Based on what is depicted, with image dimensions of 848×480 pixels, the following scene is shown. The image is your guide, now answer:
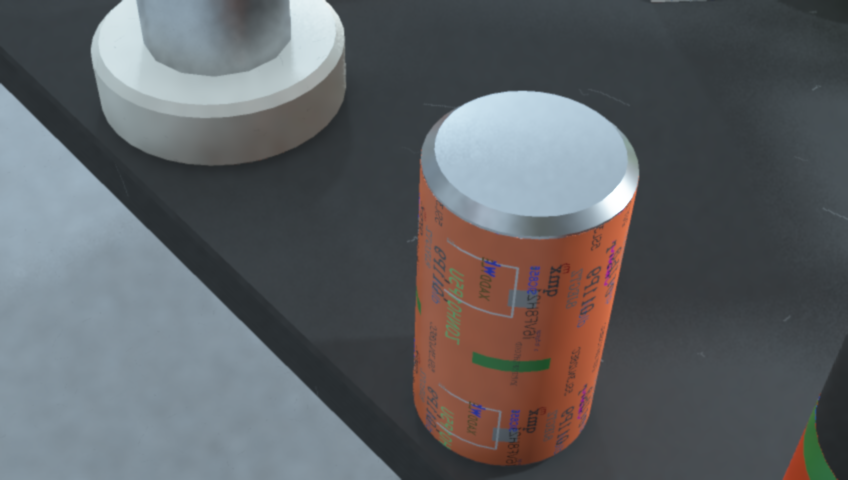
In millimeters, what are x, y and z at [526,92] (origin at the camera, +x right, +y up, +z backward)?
(33, 47, -367)

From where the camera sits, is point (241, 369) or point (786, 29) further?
point (241, 369)

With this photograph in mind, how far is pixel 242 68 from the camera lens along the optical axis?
0.513 m

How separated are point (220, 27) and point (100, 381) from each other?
0.859m

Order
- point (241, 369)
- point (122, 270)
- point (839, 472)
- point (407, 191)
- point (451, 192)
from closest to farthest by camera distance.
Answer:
point (839, 472) < point (451, 192) < point (407, 191) < point (241, 369) < point (122, 270)

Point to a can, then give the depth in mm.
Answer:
(517,272), 337 mm

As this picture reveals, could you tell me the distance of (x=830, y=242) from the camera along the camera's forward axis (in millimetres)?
498

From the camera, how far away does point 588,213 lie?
0.330 m

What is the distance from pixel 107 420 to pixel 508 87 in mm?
813

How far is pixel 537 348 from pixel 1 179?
1.287 m

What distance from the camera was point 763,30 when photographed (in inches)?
24.04

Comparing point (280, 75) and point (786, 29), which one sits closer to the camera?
point (280, 75)

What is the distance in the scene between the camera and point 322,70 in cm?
52.0

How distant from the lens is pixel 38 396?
1.257 metres

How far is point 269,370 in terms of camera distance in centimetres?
129.1

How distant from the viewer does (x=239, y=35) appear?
19.73 inches

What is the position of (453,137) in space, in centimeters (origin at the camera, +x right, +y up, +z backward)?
(0.9, 3.1, -35.1)

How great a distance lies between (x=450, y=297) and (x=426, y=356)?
0.132 ft
